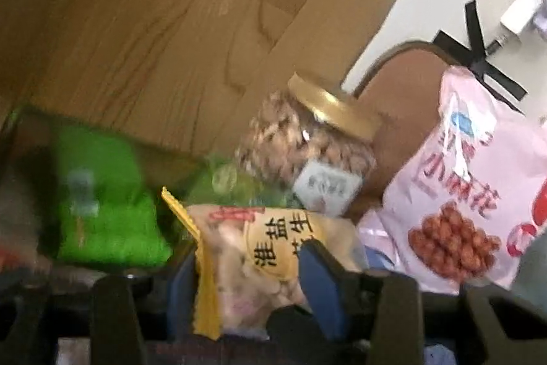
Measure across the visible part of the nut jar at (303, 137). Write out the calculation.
Actual size ≈ 10.8 cm
Edge pixels: (259, 109), (366, 176)
Size in the image = √((366 − 259)² + (176 − 109)²) = 126 px
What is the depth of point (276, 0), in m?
0.368
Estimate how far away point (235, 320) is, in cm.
14.5
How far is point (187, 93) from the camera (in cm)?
39.5
